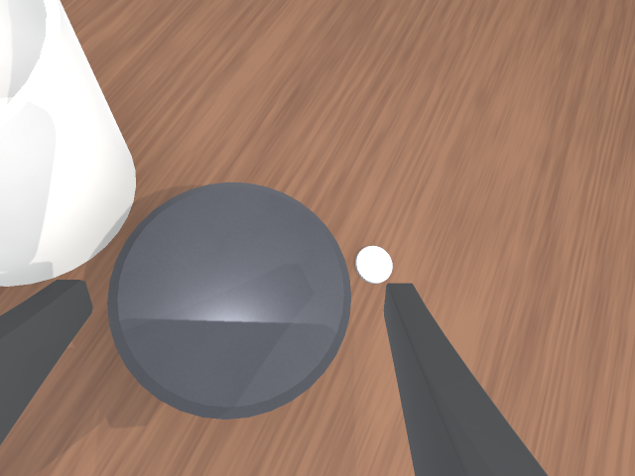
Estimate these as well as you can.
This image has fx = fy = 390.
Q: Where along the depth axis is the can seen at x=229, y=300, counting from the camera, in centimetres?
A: 13.4
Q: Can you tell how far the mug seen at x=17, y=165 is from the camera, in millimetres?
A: 97
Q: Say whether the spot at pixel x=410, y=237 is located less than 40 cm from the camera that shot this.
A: Yes.
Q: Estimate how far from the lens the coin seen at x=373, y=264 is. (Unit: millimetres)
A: 185
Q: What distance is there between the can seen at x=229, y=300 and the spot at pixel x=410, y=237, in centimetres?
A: 10.2
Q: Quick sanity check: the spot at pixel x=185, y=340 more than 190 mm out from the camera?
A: No.
